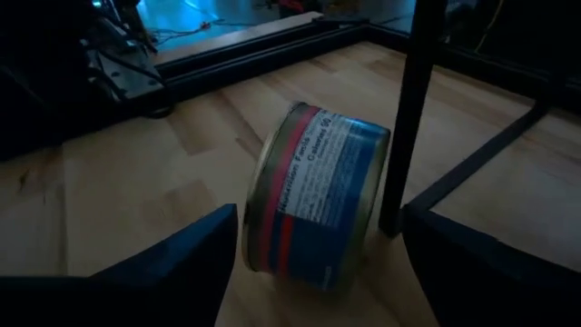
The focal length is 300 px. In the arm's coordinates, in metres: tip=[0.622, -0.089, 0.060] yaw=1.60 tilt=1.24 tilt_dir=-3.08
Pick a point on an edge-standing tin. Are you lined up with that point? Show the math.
Edge-standing tin: pixel (320, 166)
Spot straight below the gripper: (320, 215)
Gap right in the image ≈ 0.001 m
Gap up in the image ≈ 0.012 m
Image right, in the arm's axes = (cos(yaw), sin(yaw)) = (cos(1.60), sin(1.60)) = (-0.029, 1.000)
Image up, in the arm's axes = (-sin(yaw), cos(yaw)) = (-1.000, -0.029)
Move = gap right × image right + gap up × image up = 0.001 × (-0.029, 1.000) + 0.012 × (-1.000, -0.029) = (-0.012, 0.001) m
Target = tip + move = (0.622, -0.089) + (-0.012, 0.001) = (0.610, -0.088) m
Distance to move = √((-0.012)² + 0.001²) = 0.012 m
Lined up (within 0.02 m)? 0.012 < 0.02, so yes
